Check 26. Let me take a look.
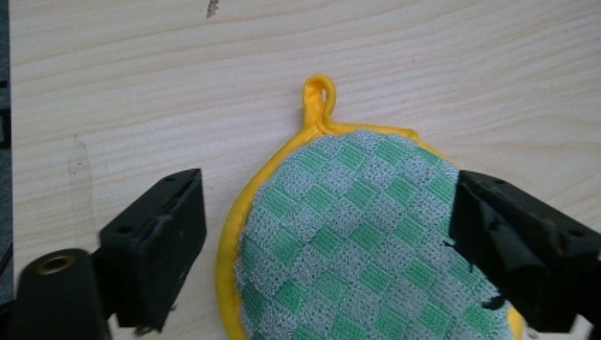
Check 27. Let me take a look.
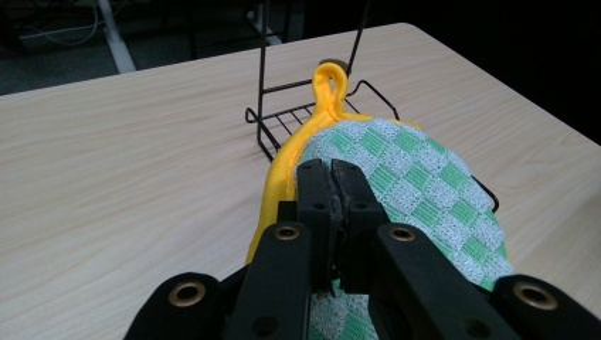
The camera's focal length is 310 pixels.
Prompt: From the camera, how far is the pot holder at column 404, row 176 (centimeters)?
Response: ~13.0 cm.

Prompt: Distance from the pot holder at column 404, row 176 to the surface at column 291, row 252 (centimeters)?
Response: ~8.1 cm.

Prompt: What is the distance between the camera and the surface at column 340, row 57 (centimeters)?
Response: ~47.9 cm.

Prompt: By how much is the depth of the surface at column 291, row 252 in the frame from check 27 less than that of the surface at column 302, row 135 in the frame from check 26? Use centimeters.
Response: 7.8 cm.

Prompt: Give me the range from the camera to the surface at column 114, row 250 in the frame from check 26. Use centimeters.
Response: ~6.1 cm.

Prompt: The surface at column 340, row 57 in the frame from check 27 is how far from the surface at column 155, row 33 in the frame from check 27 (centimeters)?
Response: ~149.1 cm.

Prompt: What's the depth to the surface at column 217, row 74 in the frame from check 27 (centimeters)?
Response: ~40.5 cm.

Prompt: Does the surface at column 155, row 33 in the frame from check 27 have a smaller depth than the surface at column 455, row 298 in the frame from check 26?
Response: No.

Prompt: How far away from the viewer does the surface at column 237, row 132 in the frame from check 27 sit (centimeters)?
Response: ~34.3 cm.

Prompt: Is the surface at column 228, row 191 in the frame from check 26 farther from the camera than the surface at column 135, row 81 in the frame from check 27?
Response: No.

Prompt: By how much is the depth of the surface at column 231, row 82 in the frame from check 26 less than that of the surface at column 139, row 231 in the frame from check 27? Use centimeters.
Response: 8.6 cm.

